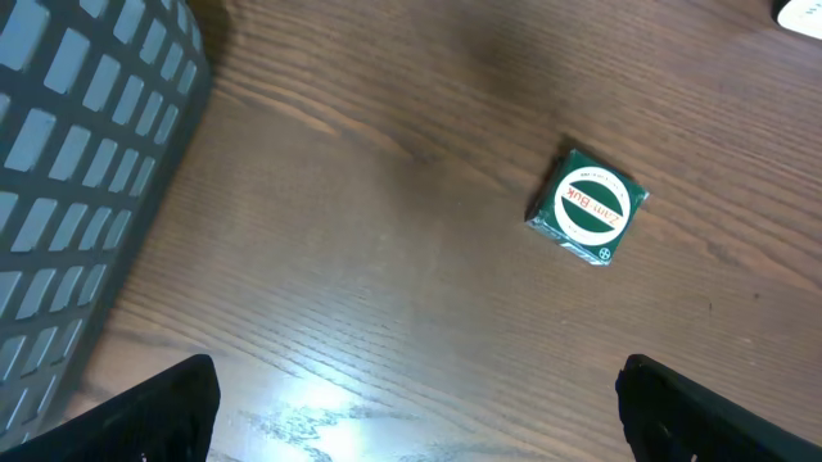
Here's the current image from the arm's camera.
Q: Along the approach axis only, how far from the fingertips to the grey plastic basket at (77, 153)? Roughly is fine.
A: approximately 12 centimeters
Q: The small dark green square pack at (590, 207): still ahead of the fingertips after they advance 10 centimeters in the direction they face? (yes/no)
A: yes
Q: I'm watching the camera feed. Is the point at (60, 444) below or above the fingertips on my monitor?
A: below
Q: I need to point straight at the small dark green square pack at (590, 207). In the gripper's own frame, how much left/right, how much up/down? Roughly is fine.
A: right 13 centimeters / down 4 centimeters
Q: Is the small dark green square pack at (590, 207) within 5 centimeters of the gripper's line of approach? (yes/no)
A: no
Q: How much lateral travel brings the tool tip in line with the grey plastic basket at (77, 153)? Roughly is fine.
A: left 16 centimeters
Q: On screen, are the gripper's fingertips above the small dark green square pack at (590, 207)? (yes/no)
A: no
